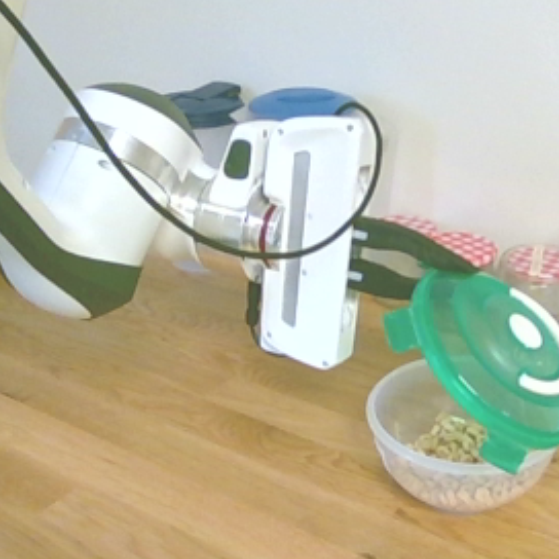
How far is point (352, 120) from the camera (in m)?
0.602
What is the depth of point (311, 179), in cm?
62.0
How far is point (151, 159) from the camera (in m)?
0.593
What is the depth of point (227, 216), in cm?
63.5
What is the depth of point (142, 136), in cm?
58.8
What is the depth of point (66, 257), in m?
0.548
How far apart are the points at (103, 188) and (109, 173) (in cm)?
1.2
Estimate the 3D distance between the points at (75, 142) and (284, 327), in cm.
21.3
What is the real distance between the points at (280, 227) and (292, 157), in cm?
5.6
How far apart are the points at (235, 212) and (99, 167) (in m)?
0.107
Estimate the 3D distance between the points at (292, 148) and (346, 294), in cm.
12.6
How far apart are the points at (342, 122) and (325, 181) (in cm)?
4.6
